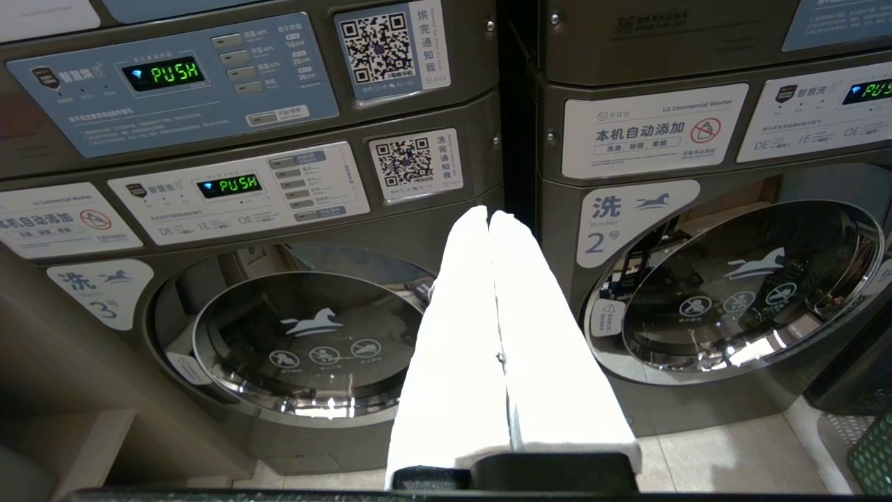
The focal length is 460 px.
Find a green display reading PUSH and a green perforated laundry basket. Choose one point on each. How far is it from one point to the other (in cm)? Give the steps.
Green display reading PUSH: pixel (214, 189), depth ≈ 52.5 cm
Green perforated laundry basket: pixel (872, 452), depth ≈ 98.6 cm
Offset across the image ≈ 128.3 cm
Depth offset = 98.6 − 52.5 = 46.1 cm
Straight-line distance = √(offset across the image² + depth offset²) = √(128.3² + 46.1²) = 136.3 cm
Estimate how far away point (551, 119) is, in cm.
53.1
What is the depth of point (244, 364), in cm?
83.1
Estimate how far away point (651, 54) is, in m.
0.456
